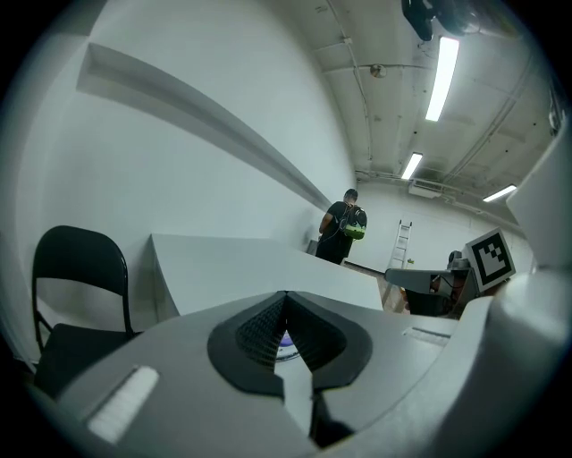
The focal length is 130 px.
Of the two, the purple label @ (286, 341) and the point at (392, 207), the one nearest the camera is the purple label @ (286, 341).
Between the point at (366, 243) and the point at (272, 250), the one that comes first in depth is the point at (272, 250).
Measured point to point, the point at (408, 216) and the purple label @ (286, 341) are 5.0 m apart.
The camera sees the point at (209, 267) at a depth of 0.4 m.
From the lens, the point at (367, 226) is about 3.9 m away.
